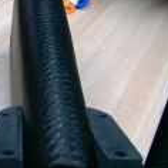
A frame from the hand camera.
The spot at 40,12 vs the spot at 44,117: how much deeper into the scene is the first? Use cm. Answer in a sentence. Along the optical axis, the spot at 40,12 is offset behind the spot at 44,117 by 5.3 cm.
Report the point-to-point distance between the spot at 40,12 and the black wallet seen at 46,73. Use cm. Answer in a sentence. In the real scene, the spot at 40,12 and the black wallet seen at 46,73 are separated by 5.0 cm, point to point.
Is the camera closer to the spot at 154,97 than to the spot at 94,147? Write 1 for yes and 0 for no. 0
